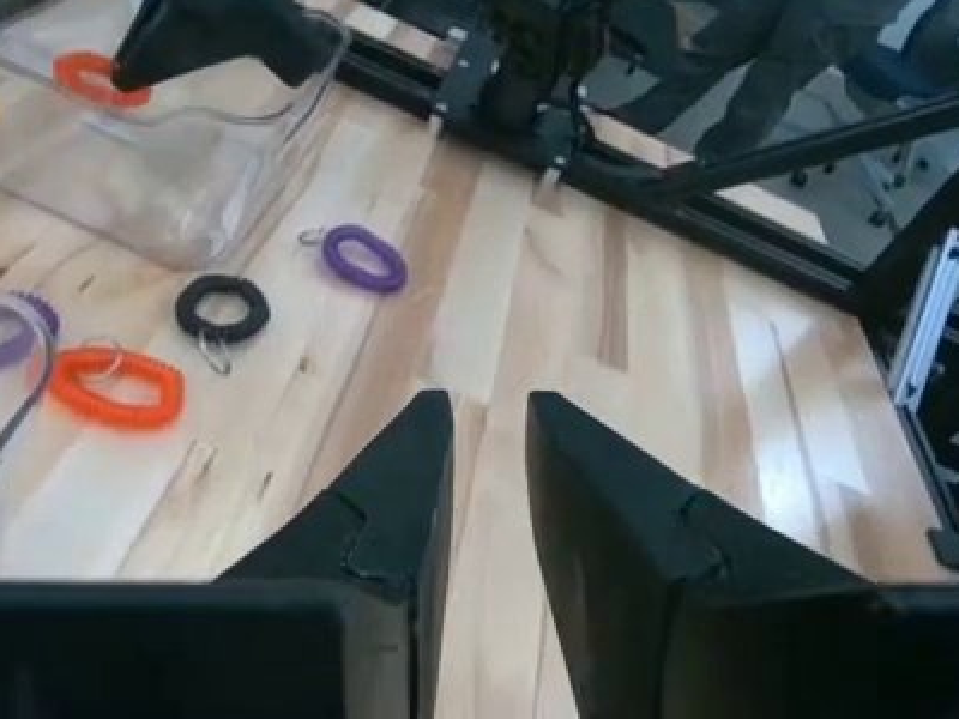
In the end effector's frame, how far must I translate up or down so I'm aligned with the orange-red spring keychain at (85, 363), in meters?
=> 0.10 m down
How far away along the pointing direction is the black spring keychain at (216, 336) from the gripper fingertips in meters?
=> Approximately 0.28 m
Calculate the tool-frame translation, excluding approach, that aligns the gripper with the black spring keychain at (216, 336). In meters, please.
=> 0.12 m to the left, 0.10 m down
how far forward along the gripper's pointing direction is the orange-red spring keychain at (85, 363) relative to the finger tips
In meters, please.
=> Approximately 0.24 m
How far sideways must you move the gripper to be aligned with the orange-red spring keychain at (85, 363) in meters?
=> 0.17 m to the left
